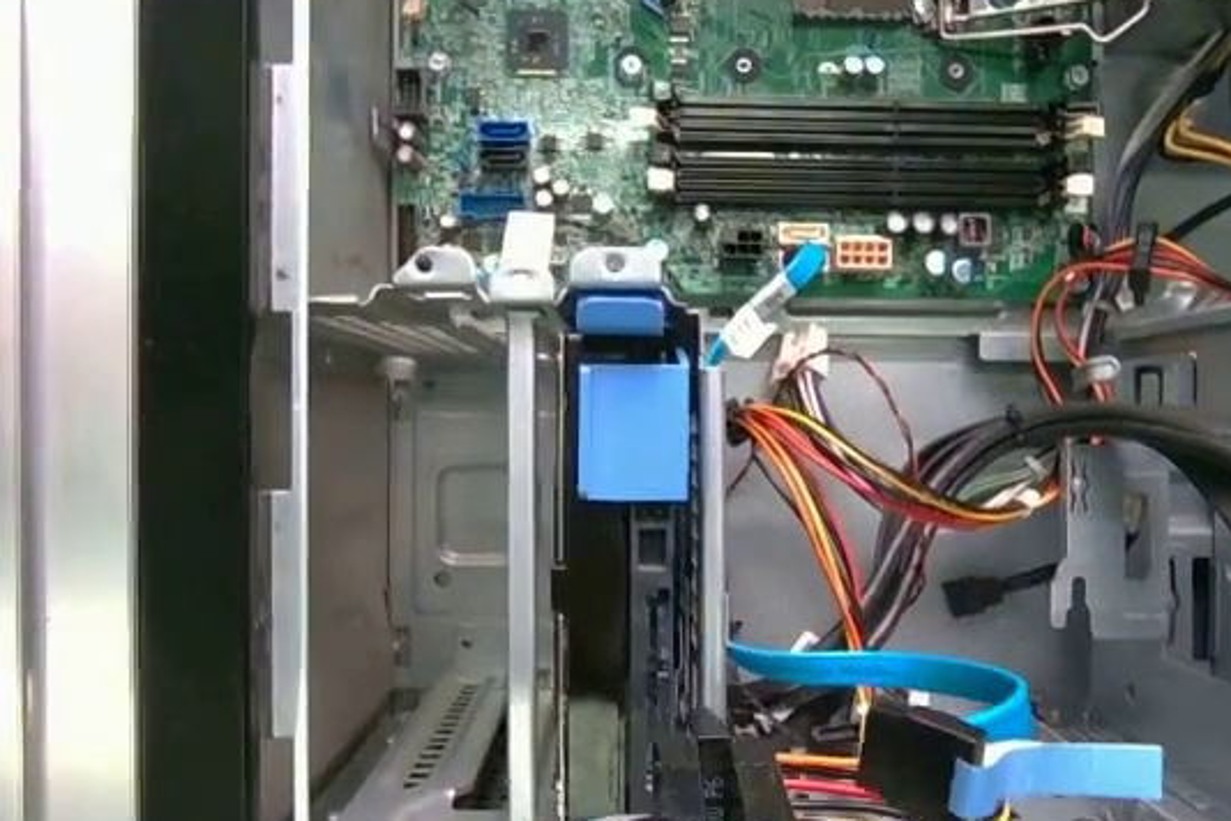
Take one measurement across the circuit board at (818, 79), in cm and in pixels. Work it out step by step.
Real size ~ 24.1 cm
Edges: (397, 79), (1091, 79)
Size in pixels = 1091 - 397 = 694 px
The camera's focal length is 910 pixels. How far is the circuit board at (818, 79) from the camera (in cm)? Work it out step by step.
Depth = focal length * real size / size in pixels = 910 * 24.1 / 694 = 31.6 cm
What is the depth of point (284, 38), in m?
0.162
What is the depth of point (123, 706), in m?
0.327
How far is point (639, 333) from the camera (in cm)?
17.3
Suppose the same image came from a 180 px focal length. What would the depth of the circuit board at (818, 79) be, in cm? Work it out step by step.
Depth = focal length * real size / size in pixels = 180 * 24.1 / 694 = 6.3 cm
